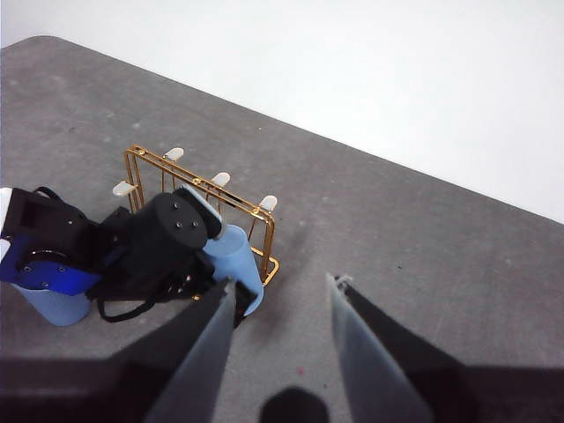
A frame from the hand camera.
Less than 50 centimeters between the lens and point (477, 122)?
no

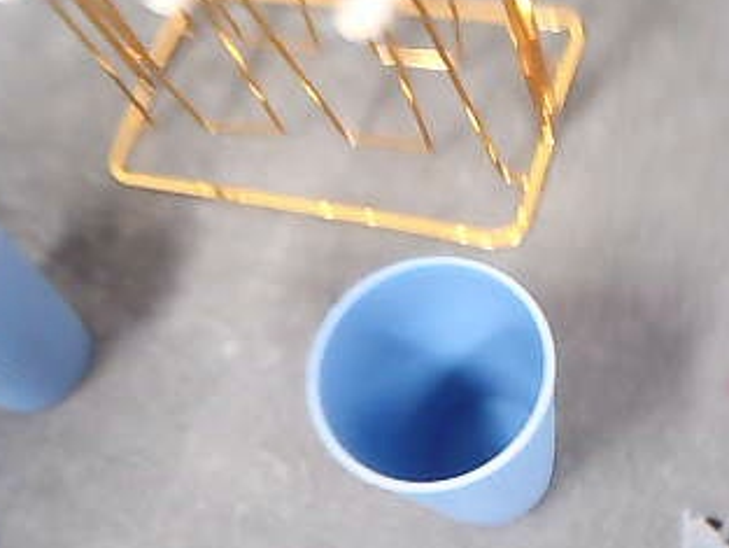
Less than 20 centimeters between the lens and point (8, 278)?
no

